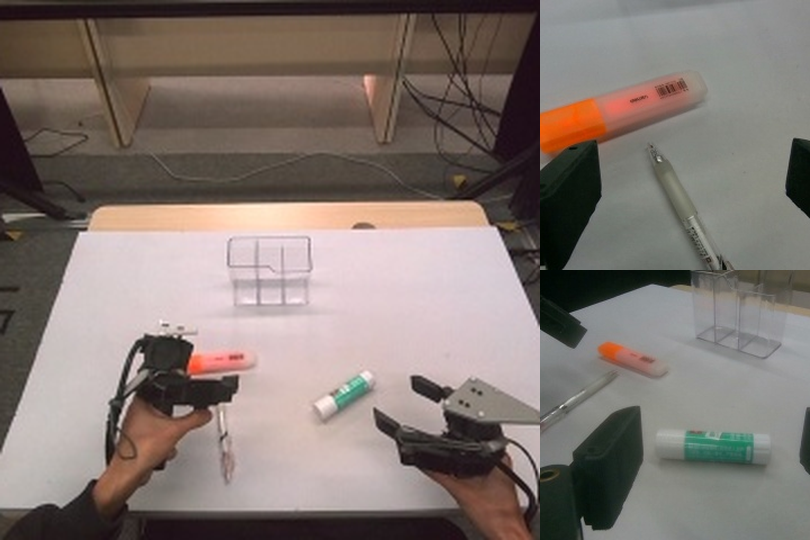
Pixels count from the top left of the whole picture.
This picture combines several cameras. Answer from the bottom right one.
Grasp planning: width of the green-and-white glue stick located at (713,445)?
I'd put it at 0.026 m.
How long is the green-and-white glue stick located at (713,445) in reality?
I make the green-and-white glue stick located at (713,445) about 0.095 m.
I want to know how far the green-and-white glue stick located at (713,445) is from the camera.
That's 0.200 m.
